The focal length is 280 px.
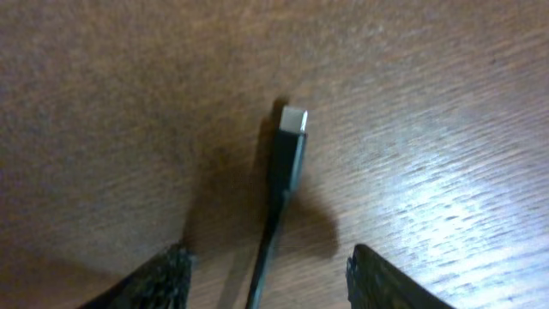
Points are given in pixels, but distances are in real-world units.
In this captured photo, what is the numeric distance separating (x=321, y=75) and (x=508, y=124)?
0.244 feet

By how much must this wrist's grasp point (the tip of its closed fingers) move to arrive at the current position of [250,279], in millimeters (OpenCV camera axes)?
(-8, 14, 13)

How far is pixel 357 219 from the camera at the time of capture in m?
0.106

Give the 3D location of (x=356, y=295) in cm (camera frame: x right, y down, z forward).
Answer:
(2.7, 4.5, 8.8)

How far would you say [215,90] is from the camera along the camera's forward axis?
3.57 inches

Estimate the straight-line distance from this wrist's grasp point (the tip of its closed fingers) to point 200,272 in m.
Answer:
0.030

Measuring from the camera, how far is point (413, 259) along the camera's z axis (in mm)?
113

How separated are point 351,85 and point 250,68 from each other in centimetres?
3.4

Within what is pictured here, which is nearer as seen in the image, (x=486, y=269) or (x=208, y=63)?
(x=208, y=63)

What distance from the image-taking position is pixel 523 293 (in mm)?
122

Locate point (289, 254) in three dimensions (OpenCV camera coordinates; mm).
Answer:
(7, 39, 107)

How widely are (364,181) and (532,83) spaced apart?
7.1 cm

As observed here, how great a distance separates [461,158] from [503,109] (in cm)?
2.3

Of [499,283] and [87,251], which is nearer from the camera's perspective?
[87,251]

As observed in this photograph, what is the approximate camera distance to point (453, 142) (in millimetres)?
103

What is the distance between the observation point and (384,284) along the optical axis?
68 mm

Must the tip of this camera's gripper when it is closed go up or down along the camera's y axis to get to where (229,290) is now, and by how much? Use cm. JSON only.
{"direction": "down", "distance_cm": 1.8}

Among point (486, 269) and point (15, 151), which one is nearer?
point (15, 151)

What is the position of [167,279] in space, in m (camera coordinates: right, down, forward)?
(-0.029, 0.034, 0.076)

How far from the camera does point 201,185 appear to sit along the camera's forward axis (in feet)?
0.319

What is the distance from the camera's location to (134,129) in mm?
91

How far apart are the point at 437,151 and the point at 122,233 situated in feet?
0.390

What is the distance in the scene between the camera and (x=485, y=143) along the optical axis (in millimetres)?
104

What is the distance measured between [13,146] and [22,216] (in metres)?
0.024

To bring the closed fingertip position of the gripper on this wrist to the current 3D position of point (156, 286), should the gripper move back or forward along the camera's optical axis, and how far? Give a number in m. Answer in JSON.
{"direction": "back", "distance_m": 0.025}
